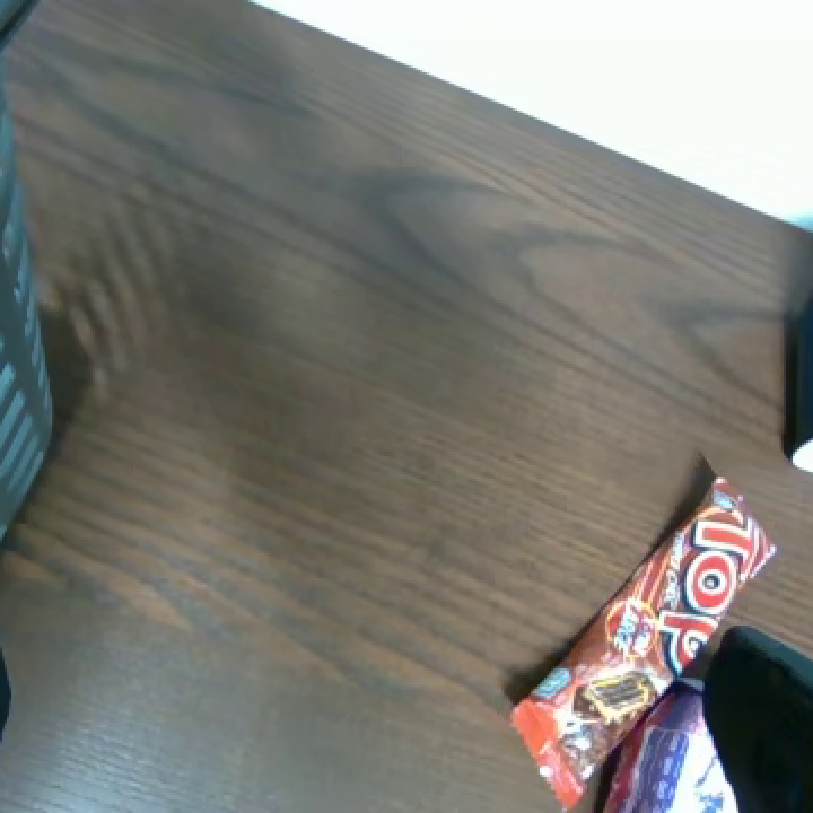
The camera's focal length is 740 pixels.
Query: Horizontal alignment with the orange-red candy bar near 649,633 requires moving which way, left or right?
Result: Compared with the jaws, the orange-red candy bar near 649,633 is off to the right.
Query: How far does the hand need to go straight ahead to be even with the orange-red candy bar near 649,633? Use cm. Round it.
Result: Ignoring sideways offset, the orange-red candy bar near 649,633 is ahead of the fingertips along the tool axis by 19cm.
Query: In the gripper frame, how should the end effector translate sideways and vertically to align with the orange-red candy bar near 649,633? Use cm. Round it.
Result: To center the orange-red candy bar near 649,633 on the tool axis, the gripper moves 14cm to the right and 18cm down.
